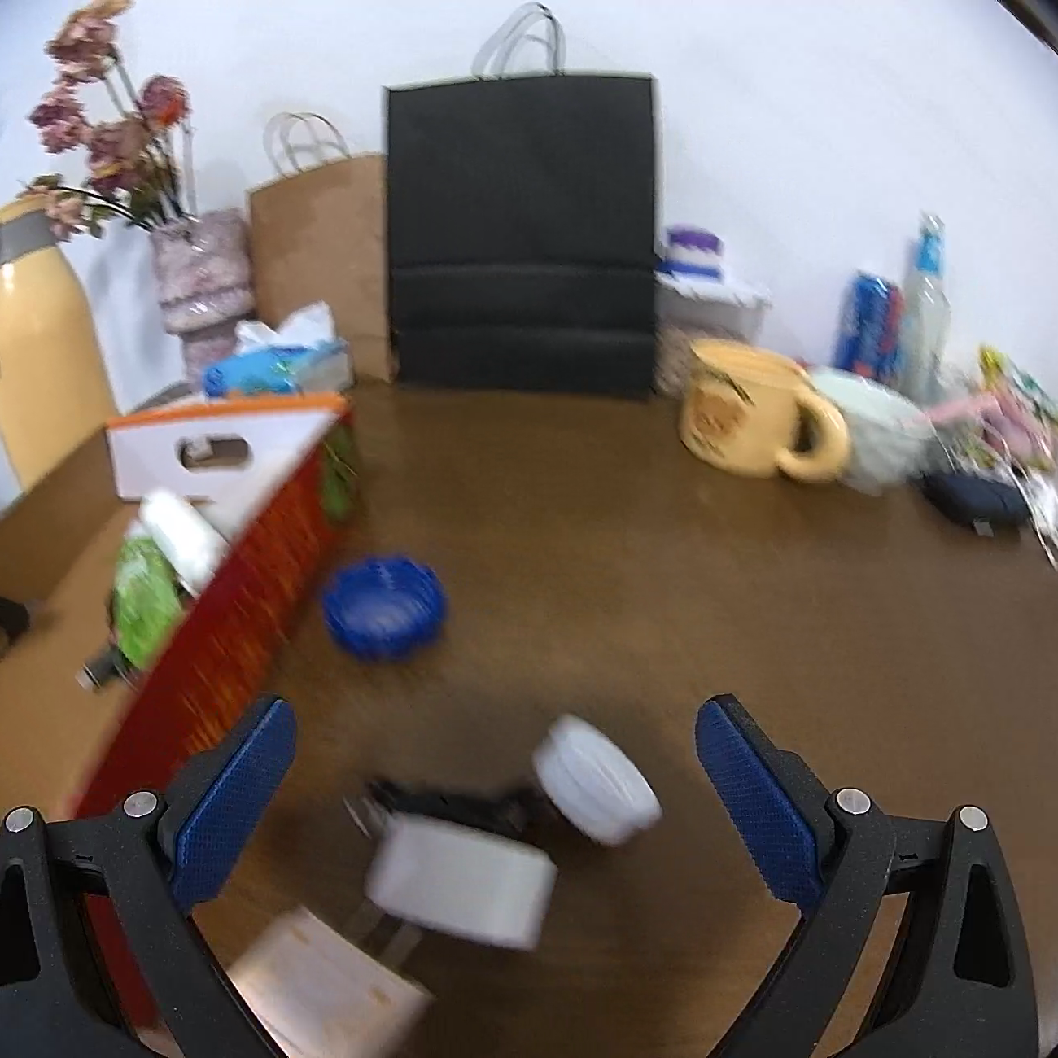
What's the z-distance of the box from the camera? Report lengths in centimetres. ~15.4 cm
hey which is further back, the white round lid located at (595, 776) or the pale cup The pale cup
Need to know the nearer one: the white charger block or the blue round lid located at (383, 607). The white charger block
From where this photo was taken, how far away is the yellow mug? Report lengths in centimetres. ~31.1 cm
Could you tell me whether the blue round lid located at (383, 607) would fit into a gap 2.4 cm wide? Reply YES or NO. NO
